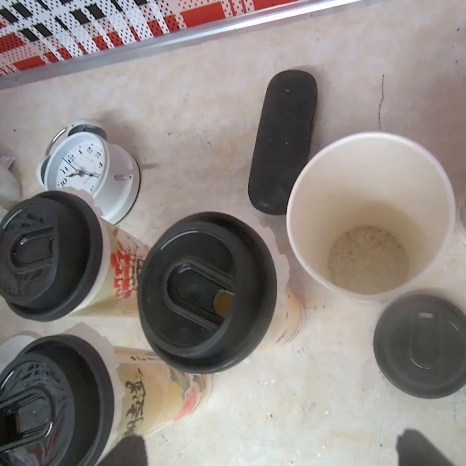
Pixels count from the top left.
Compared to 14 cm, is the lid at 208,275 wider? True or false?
False
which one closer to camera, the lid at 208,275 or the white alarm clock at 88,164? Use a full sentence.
Out of the lid at 208,275 and the white alarm clock at 88,164, closest to the camera is the lid.
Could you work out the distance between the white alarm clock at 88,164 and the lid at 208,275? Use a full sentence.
The straight-line distance between the white alarm clock at 88,164 and the lid at 208,275 is 34.8 cm.
